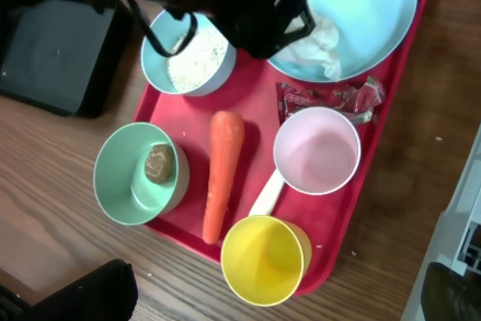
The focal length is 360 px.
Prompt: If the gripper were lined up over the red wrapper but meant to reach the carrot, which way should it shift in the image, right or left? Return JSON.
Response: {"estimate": "left"}

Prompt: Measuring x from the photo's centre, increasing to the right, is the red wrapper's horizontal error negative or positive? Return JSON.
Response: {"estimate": "positive"}

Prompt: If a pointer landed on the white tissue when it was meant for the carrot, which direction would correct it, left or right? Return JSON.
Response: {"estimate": "left"}

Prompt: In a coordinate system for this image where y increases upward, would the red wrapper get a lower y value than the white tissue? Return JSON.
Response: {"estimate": "yes"}

